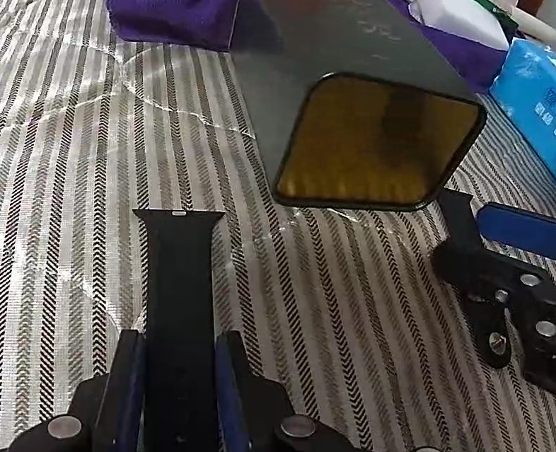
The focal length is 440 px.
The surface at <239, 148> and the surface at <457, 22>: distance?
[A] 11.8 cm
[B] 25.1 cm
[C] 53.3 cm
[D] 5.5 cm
B
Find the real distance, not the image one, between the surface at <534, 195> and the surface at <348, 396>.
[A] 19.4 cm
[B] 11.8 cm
A
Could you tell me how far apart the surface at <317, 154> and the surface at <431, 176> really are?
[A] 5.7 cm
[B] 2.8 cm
A
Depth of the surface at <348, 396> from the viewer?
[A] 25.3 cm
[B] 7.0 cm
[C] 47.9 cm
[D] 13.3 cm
D
